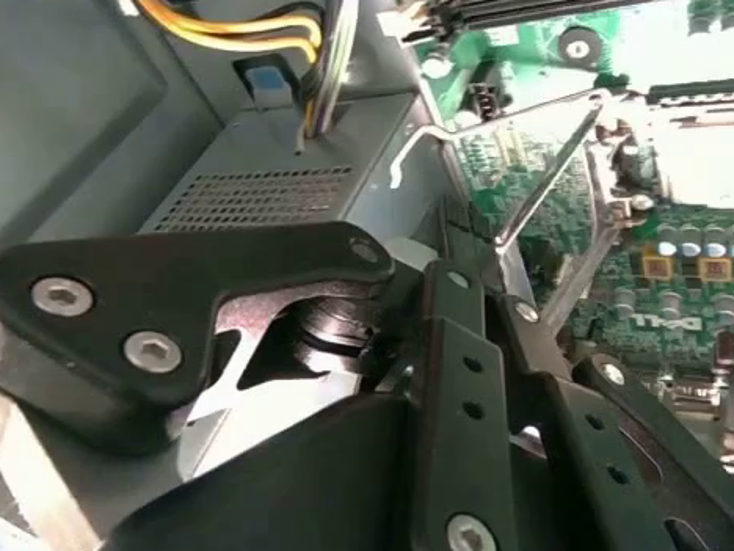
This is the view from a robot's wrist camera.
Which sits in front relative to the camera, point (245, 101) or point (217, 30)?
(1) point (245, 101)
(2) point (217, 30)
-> (2)
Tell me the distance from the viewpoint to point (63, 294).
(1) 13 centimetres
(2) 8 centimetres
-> (2)
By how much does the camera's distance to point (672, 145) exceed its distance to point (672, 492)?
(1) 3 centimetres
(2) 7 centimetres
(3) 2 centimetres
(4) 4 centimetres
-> (2)
